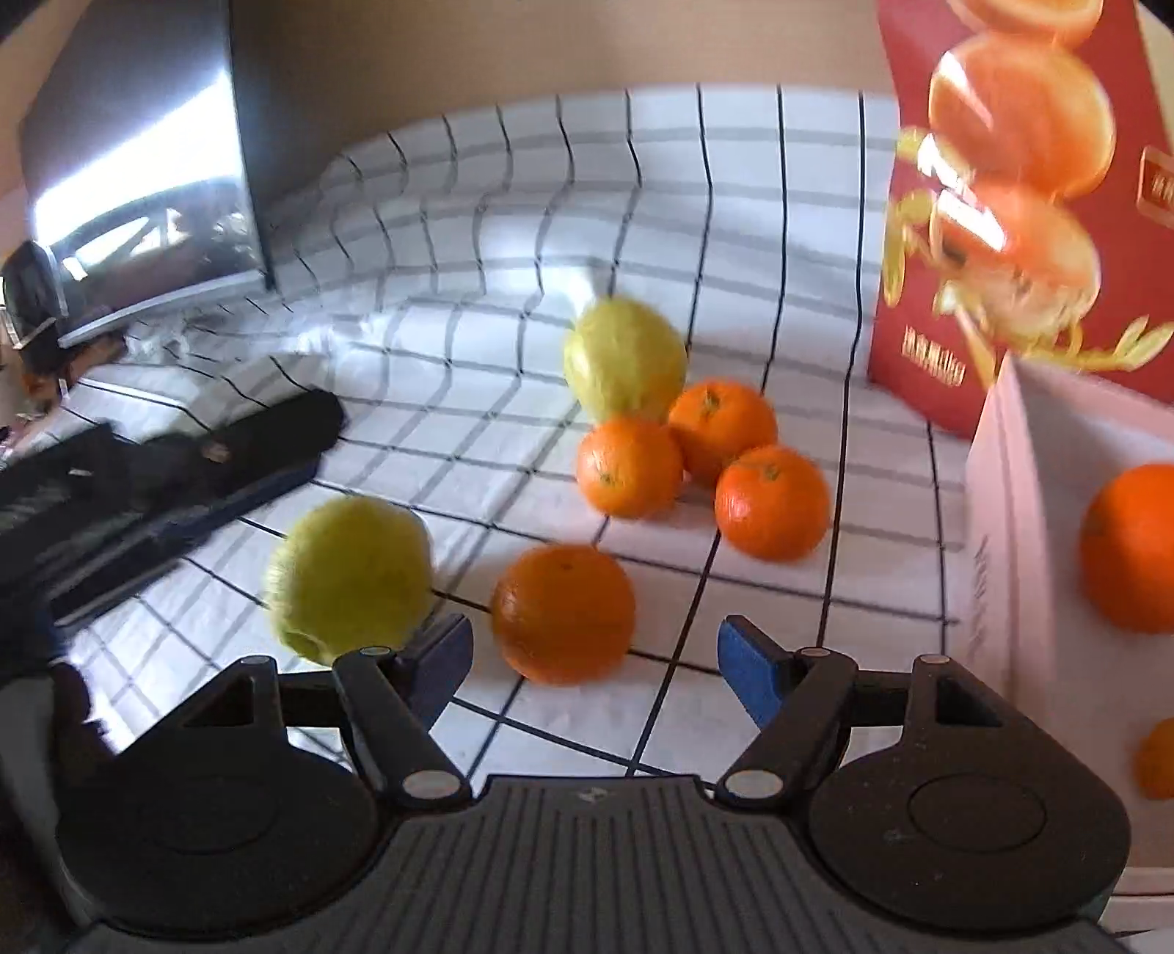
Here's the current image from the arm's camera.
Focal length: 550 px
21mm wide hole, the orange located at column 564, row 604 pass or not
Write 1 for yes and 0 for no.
0
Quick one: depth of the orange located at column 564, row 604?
approx. 160mm
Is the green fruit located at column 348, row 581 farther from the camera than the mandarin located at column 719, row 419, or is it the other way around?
the mandarin
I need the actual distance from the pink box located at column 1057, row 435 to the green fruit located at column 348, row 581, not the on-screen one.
approx. 284mm
